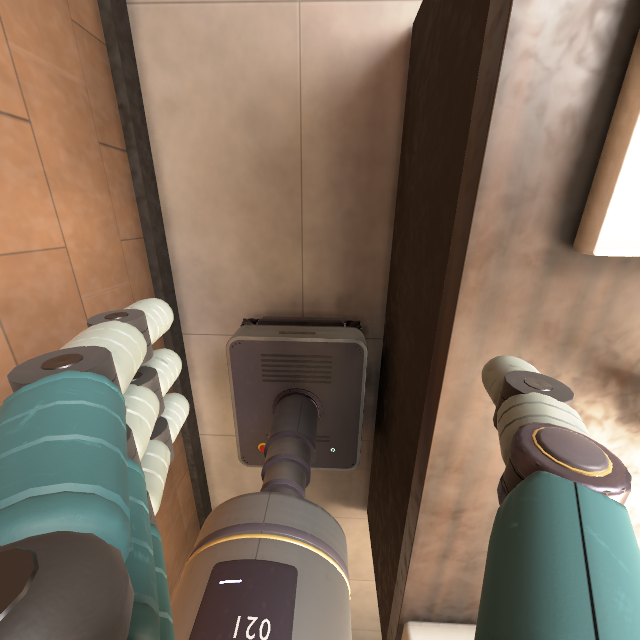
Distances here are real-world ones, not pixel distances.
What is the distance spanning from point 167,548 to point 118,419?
5.835 feet

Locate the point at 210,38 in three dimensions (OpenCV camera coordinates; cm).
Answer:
(-37.5, -96.4, 98.1)

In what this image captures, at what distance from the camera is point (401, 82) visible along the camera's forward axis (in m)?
1.00

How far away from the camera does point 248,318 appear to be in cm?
133.0

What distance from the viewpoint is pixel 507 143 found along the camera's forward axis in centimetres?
33.4

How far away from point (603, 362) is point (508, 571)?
0.51 meters

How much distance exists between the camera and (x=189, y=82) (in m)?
1.03

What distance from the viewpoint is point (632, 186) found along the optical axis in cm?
33.9

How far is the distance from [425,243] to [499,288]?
0.41 meters

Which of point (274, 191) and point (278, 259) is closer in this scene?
point (274, 191)

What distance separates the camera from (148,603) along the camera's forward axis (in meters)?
0.07

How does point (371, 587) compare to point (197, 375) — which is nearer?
point (197, 375)

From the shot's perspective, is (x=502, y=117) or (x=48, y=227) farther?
(x=48, y=227)

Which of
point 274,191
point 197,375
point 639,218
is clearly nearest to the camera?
point 639,218

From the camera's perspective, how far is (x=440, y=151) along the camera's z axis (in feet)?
2.22

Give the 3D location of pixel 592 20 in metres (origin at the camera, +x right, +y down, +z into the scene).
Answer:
(0.280, -0.308, 0.294)

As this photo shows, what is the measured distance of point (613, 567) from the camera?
0.07 metres

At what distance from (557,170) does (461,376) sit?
291mm

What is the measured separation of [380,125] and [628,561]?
125.3cm

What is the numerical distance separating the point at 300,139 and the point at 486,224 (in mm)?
945

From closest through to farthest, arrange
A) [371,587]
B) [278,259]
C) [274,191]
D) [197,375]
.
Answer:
[274,191] → [278,259] → [197,375] → [371,587]

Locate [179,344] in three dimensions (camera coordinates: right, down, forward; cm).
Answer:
(-66.1, 11.5, 134.8)

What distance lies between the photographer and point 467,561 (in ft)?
1.93
